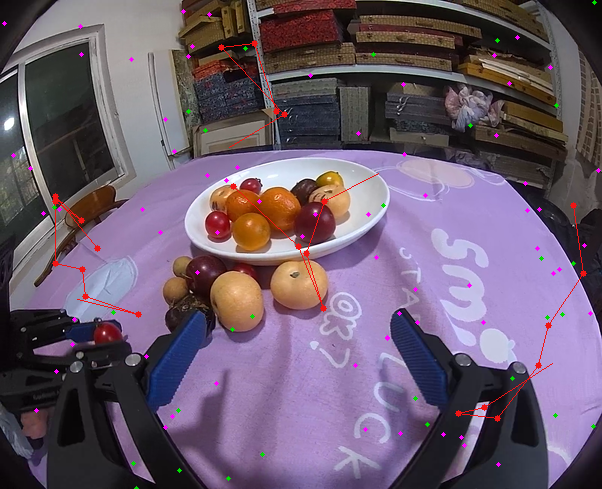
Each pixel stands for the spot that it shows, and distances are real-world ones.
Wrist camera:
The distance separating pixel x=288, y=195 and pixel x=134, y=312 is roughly 21 cm.
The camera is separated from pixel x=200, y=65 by 121 cm.
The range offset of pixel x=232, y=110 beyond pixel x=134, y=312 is 117 cm.
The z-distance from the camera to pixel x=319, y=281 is 17 cm.
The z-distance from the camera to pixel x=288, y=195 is 24 cm.
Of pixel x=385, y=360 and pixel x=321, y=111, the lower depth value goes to pixel x=385, y=360.
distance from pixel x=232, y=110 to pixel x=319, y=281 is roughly 162 cm
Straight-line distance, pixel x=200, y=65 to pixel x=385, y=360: 196 cm.
